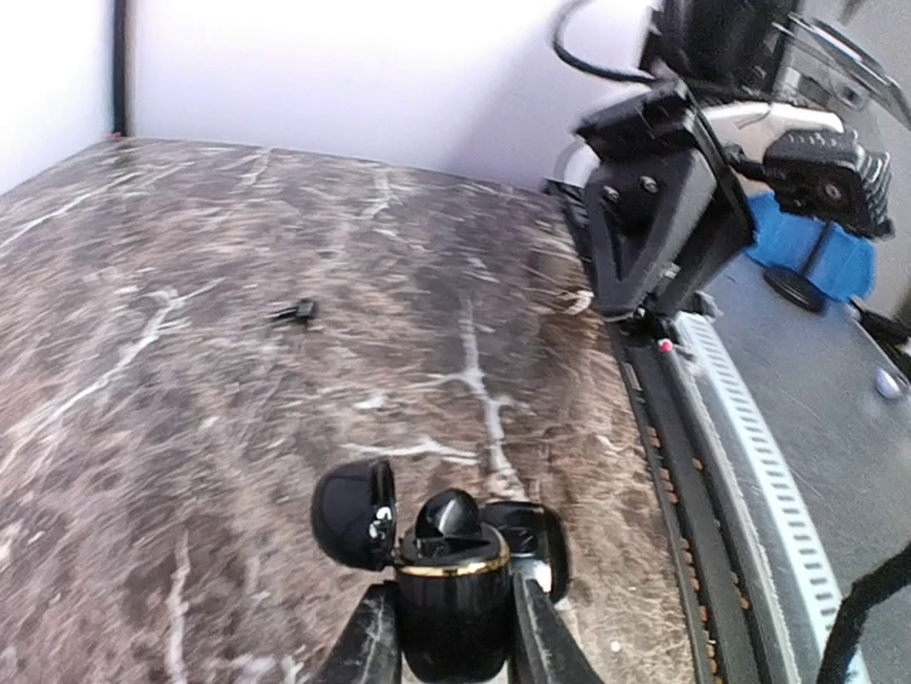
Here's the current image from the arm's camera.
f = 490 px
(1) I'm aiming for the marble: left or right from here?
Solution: Left
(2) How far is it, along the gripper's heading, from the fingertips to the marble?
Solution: 5.4 inches
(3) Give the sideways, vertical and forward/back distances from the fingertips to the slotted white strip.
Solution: Right by 8.8 inches / down by 5.1 inches / forward by 3.3 inches
